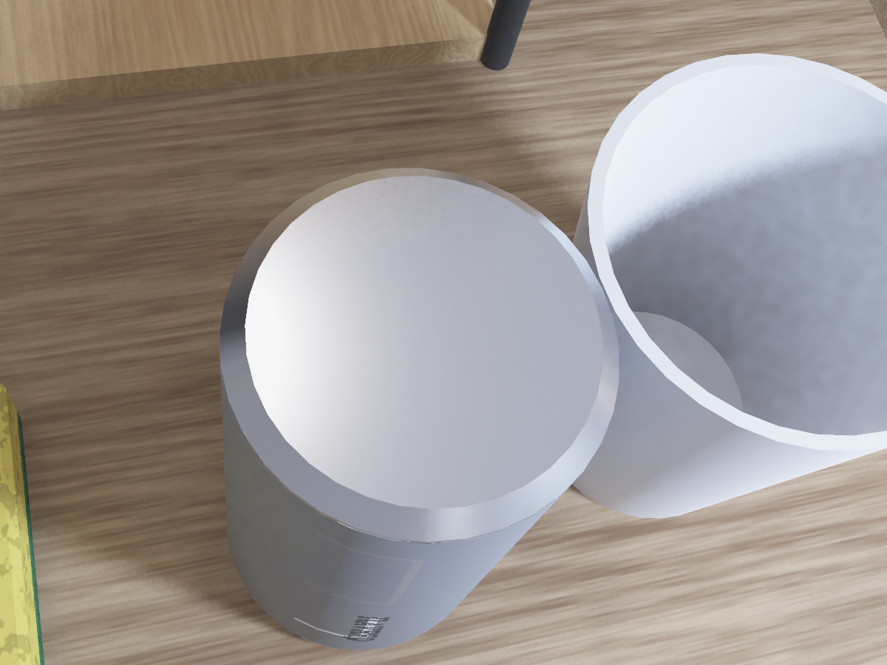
In this photo, of the can located at (x=403, y=397) and the cup located at (x=740, y=281), the one closer to the camera is the can.
Looking at pixel (x=601, y=357) and pixel (x=585, y=247), the one further back is pixel (x=585, y=247).
Of pixel (x=840, y=243) and pixel (x=851, y=71), the lower depth value goes to pixel (x=840, y=243).
Ranking pixel (x=634, y=60) and pixel (x=315, y=438) by depth, the farther comes out as pixel (x=634, y=60).
